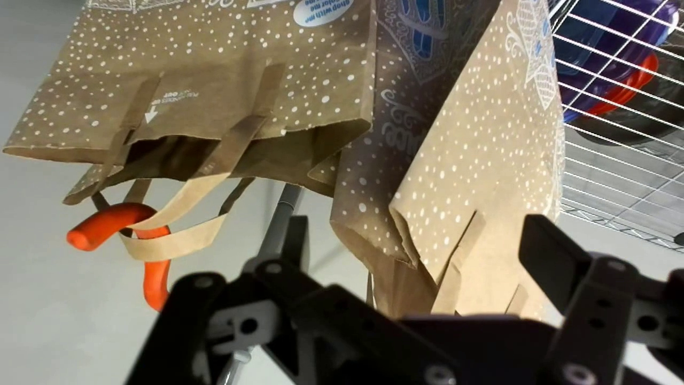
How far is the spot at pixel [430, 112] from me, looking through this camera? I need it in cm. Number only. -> 34.5
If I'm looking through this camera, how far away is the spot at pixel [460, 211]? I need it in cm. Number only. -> 28.1
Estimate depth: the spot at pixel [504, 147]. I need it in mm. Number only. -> 319
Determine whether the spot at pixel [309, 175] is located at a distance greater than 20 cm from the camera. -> yes
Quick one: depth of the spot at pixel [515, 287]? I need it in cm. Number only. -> 36.0
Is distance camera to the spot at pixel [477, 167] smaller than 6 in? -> no
